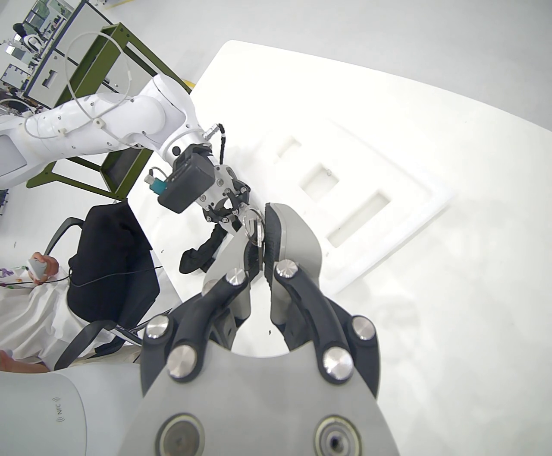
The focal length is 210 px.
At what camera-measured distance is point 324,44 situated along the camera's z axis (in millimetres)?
1189

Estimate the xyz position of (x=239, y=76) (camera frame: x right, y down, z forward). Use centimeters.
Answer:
(-7.3, -38.1, 53.0)

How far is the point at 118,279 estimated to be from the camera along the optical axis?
0.72 meters

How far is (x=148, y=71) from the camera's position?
3.605 ft

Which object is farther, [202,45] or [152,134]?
[202,45]

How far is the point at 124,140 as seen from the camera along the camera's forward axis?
1.013ft

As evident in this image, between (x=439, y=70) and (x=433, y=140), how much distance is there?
954mm

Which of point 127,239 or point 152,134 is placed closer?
point 152,134

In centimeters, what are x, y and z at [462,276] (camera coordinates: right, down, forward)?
(24.9, 7.0, 24.5)

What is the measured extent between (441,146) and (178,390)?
393 millimetres

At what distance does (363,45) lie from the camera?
3.485 ft

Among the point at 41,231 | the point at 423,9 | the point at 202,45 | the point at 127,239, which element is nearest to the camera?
the point at 127,239

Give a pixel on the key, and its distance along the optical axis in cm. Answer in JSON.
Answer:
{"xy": [253, 226], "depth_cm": 11.4}

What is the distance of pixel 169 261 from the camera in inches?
20.36

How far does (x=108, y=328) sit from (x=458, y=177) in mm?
947

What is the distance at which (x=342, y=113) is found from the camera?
370mm

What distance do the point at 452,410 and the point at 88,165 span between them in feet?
5.39

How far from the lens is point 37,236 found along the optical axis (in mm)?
2495
